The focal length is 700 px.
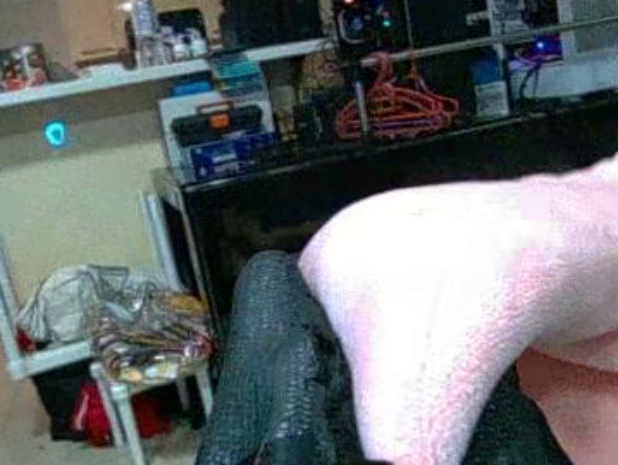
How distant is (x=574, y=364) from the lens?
0.104 metres

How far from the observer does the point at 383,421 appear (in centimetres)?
6.1

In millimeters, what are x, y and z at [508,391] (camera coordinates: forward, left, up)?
(72, -21, -16)

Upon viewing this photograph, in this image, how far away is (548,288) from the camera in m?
0.073

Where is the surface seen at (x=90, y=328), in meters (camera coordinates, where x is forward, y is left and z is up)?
(1.641, 0.512, -0.225)

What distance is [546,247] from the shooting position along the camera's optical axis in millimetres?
76

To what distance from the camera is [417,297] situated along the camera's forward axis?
0.226 ft

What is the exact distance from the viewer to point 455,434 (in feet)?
0.200

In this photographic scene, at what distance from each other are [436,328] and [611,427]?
5.6 centimetres

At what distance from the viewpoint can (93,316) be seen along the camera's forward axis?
1676 millimetres

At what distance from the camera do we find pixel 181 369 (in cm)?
153.5

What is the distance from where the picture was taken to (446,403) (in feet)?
0.202

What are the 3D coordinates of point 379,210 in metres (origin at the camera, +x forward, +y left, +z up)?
(0.087, -0.009, 0.003)
